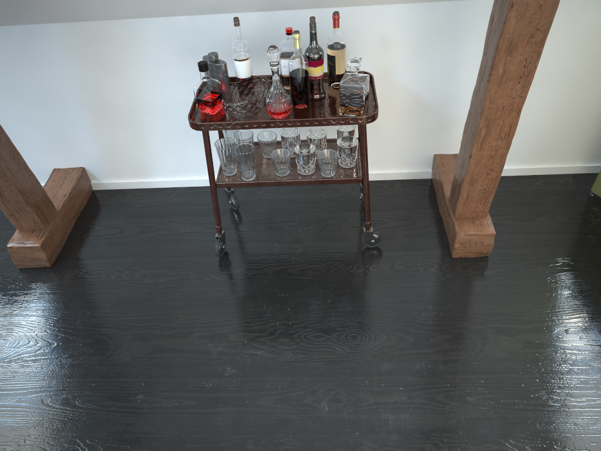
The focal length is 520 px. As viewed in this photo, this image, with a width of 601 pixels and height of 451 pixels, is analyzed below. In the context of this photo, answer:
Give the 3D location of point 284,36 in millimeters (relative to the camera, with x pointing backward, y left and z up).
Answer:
(-2375, 71, 861)

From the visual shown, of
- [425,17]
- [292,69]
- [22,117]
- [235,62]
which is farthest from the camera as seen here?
[22,117]

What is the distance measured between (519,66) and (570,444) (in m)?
1.29

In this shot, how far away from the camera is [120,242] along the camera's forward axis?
265cm

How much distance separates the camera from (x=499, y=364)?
6.54 ft

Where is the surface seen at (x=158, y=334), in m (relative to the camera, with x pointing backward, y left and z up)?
(-2.21, 0.60, -0.46)

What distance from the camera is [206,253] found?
255cm

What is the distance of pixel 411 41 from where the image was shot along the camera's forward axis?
237 centimetres

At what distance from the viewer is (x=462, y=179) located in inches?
87.9

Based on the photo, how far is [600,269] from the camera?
231 centimetres

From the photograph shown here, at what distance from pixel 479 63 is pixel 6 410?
8.15 ft

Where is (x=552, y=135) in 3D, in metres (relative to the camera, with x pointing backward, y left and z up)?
(-2.68, -1.30, 0.46)

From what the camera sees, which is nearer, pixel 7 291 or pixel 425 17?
pixel 425 17

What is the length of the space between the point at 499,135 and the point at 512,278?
0.67m

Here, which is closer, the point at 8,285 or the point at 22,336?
the point at 22,336

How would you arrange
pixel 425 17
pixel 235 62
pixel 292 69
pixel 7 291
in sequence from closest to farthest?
pixel 292 69
pixel 235 62
pixel 425 17
pixel 7 291

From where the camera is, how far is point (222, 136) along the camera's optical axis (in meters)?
2.48

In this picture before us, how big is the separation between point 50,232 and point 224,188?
34.4 inches

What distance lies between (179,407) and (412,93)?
1.77 m

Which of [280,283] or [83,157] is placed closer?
[280,283]

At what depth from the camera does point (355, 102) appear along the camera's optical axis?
201cm

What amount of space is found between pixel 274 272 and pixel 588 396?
1342mm

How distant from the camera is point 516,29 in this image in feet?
5.44
